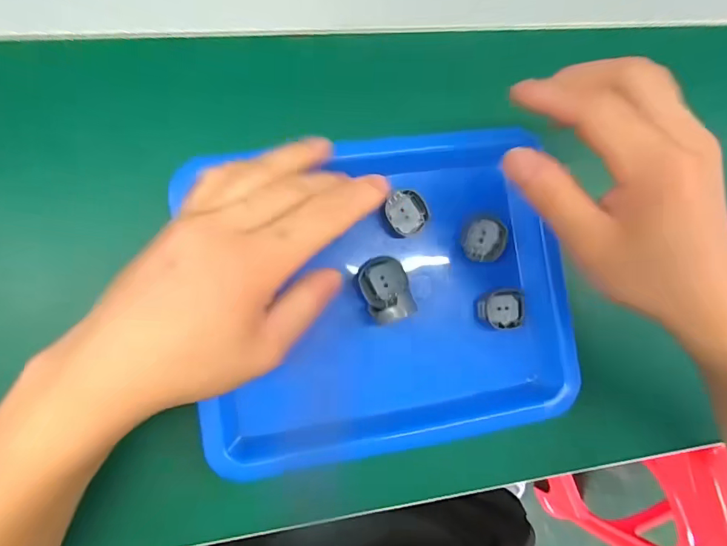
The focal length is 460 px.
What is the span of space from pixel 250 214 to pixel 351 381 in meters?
0.14

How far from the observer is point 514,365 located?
28.5 centimetres

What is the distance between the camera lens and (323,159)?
24.0 cm

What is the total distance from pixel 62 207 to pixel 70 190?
0.047ft

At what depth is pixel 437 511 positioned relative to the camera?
0.40 m

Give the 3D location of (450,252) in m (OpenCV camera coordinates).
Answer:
(0.055, -0.013, 0.290)

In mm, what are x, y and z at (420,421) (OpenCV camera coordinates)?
(35, 93, 287)

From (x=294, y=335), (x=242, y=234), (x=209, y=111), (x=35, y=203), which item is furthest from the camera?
(x=209, y=111)

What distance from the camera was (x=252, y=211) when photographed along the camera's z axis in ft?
0.64

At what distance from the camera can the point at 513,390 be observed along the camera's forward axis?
0.927 feet

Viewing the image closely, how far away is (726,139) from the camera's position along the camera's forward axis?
897mm

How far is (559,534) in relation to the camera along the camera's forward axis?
112.7 centimetres

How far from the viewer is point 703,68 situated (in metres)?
0.91

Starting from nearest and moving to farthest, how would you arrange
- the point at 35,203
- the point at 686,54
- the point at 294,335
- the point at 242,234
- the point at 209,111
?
the point at 242,234 → the point at 294,335 → the point at 35,203 → the point at 209,111 → the point at 686,54

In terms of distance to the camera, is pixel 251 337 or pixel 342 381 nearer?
pixel 251 337

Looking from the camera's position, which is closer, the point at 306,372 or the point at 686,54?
the point at 306,372

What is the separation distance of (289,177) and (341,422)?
6.04 inches

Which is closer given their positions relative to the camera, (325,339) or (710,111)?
(325,339)

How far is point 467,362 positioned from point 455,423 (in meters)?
0.04

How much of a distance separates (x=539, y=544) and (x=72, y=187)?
126.2 cm

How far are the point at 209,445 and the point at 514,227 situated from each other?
0.21m

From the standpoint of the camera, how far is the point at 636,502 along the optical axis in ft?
3.45

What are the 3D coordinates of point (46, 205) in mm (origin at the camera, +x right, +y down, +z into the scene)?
(-191, -40, 278)
